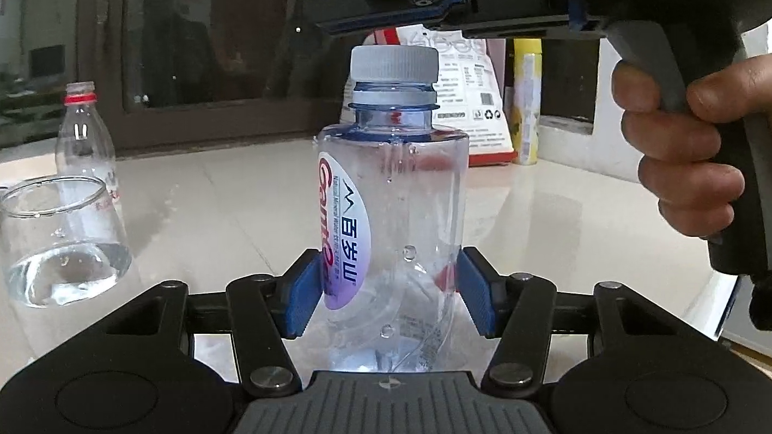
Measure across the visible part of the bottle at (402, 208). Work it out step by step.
Physical size ≈ 4.5 cm
Opposite edges: (320, 208), (463, 209)
Size in the image = √((463 - 320)² + (209 - 208)²) = 143 px
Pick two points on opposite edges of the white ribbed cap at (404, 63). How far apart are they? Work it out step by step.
Physical size ≈ 2.7 cm
Opposite edges: (351, 62), (438, 65)
Size in the image = √((438 - 351)² + (65 - 62)²) = 87 px
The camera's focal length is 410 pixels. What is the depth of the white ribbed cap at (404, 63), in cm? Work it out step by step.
Distance = focal length × physical size / size in the image = 410 × 2.7 / 87 = 12.7 cm
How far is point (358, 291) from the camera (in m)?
0.126
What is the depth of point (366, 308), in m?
0.126
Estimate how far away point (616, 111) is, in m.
0.641
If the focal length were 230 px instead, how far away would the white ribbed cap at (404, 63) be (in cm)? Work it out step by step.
Distance = focal length × physical size / size in the image = 230 × 2.7 / 87 = 7.1 cm
